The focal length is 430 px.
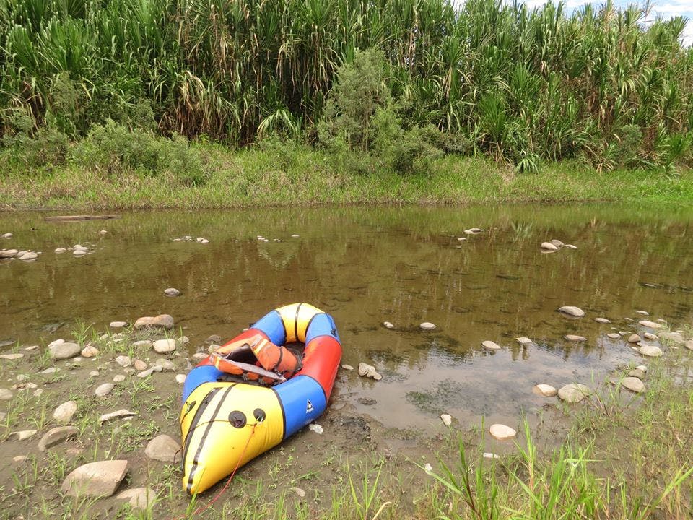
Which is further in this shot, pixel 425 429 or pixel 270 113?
pixel 270 113

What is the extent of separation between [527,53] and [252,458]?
1572 centimetres

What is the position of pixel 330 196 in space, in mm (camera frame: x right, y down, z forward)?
(-403, -1585, 10633)

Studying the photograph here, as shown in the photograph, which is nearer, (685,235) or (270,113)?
(685,235)

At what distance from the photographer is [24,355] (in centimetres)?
316

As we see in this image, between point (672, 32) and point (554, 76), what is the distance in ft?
21.7

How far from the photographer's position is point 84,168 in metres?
9.66

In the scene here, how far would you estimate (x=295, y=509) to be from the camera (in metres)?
1.94

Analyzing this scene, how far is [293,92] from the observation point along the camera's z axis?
13.1m

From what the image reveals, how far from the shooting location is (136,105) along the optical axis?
1087cm

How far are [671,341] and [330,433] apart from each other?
3.00m

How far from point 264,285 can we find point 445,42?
11378 mm

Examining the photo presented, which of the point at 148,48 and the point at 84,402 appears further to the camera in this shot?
the point at 148,48

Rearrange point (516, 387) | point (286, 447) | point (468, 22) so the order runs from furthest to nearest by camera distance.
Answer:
point (468, 22)
point (516, 387)
point (286, 447)

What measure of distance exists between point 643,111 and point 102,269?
54.0 feet

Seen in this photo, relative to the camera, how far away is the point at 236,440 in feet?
6.98

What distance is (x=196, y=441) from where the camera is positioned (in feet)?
6.86

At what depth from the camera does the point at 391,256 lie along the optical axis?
6336 millimetres

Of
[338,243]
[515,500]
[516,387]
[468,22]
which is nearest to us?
[515,500]

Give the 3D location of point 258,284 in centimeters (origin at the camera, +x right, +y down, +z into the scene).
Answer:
(-102, 29, 496)

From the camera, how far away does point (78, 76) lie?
34.2ft

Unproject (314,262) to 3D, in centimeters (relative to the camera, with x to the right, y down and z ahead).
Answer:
(-44, 3, 590)

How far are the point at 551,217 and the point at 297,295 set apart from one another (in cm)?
738
